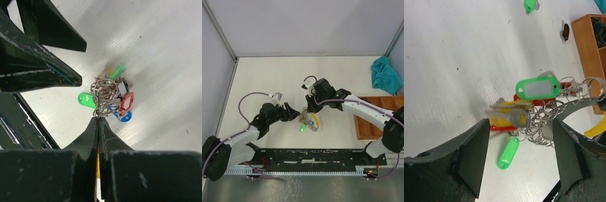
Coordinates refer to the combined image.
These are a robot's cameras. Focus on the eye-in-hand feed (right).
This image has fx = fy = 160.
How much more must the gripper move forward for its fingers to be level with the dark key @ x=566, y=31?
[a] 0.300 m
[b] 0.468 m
a
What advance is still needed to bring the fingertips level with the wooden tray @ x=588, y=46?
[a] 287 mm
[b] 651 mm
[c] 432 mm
a
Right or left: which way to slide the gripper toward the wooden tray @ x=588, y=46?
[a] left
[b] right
b
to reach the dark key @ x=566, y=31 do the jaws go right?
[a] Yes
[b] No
a
